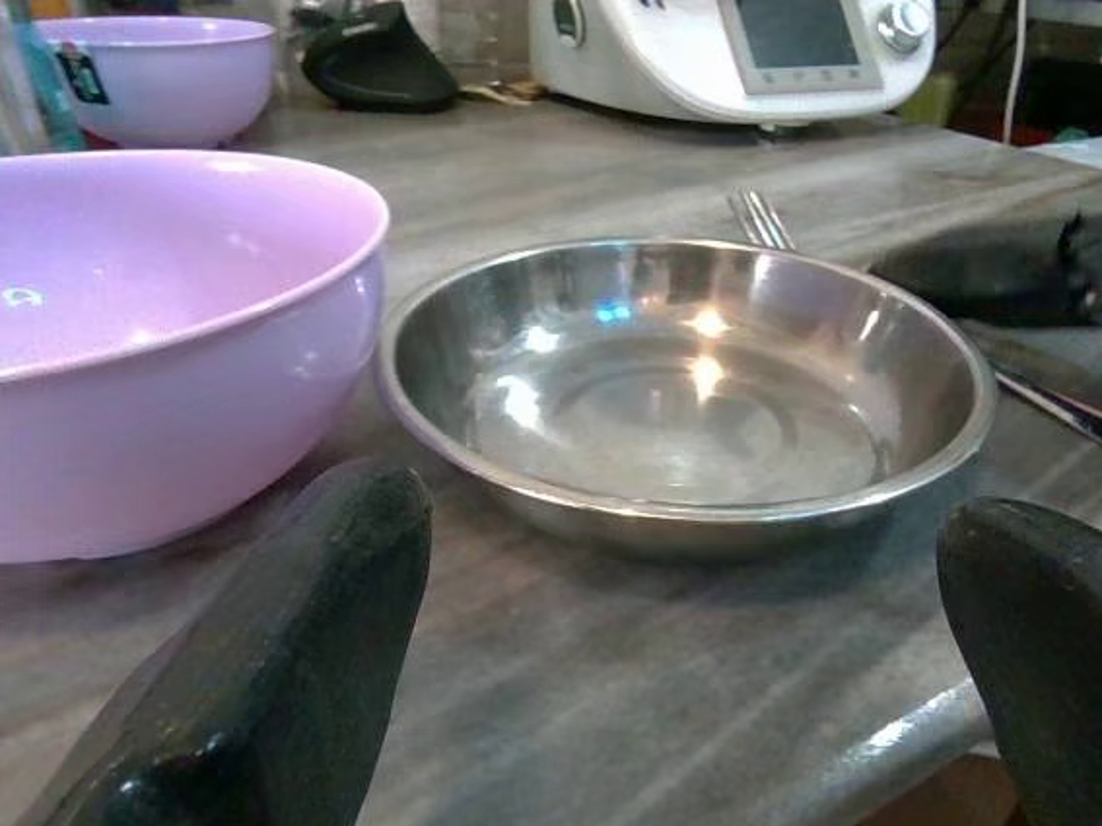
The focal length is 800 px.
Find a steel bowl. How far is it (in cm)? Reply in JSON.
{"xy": [679, 401], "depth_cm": 24.1}
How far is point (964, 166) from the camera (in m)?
0.523
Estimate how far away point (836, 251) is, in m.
0.374
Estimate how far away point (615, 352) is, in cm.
25.3
